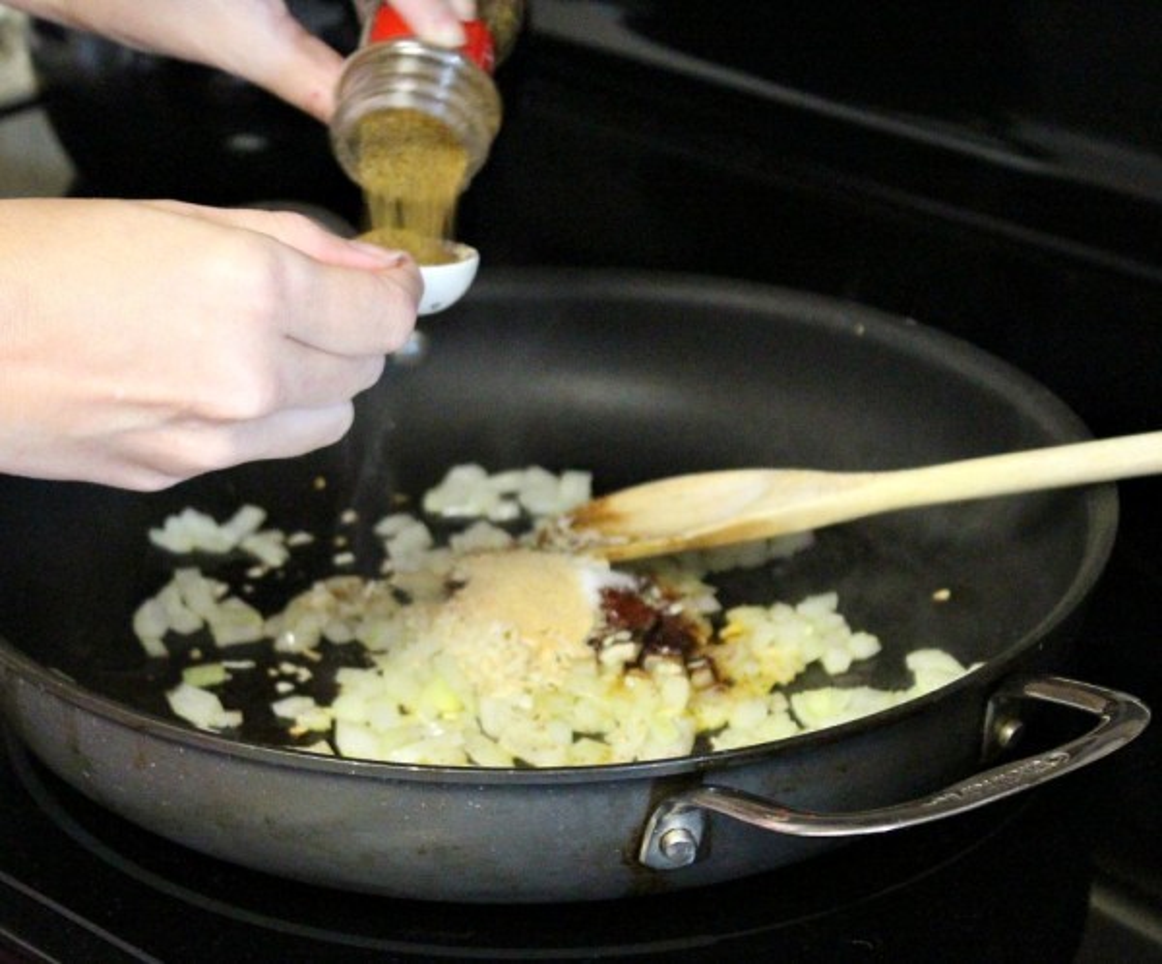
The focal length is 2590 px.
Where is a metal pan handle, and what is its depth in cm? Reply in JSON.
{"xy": [965, 796], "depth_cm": 56.2}
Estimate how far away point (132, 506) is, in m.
0.76
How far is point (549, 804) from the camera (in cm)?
56.0
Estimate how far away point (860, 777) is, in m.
0.58
